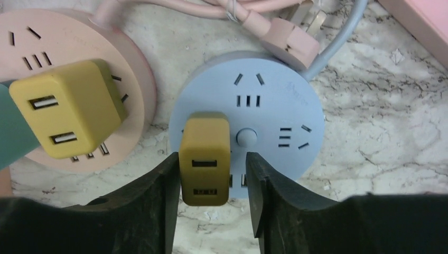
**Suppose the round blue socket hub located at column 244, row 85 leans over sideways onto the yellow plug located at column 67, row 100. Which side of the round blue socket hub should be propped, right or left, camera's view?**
left

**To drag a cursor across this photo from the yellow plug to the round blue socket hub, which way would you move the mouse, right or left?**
right

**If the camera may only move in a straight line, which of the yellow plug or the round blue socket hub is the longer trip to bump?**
the round blue socket hub

